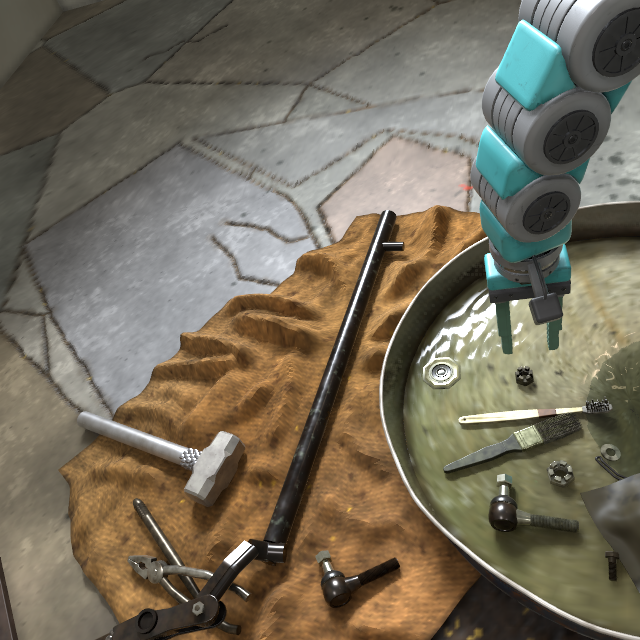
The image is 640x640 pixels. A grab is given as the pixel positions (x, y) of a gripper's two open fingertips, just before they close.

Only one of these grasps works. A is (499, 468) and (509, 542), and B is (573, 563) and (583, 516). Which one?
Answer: A

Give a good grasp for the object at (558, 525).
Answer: [[531, 506], [535, 538]]

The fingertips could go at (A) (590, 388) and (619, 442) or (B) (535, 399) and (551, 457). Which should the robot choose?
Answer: B

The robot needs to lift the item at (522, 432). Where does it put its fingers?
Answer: [[521, 462], [528, 401]]

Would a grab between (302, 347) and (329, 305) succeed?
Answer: No

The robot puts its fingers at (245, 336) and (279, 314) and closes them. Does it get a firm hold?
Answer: Yes

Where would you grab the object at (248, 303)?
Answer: [[257, 334], [285, 293]]

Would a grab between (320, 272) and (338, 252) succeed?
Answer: Yes

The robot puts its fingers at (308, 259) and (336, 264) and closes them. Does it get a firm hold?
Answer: No

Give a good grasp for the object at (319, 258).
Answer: [[316, 276], [340, 248]]

